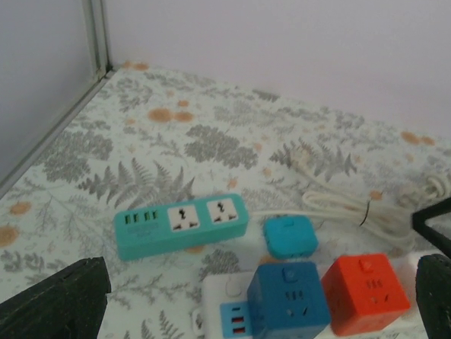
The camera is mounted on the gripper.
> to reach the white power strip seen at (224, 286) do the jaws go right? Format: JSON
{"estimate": false}
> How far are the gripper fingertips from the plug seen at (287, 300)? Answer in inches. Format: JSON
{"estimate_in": 8.6}
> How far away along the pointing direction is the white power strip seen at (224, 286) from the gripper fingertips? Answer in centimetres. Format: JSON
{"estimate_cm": 19.1}
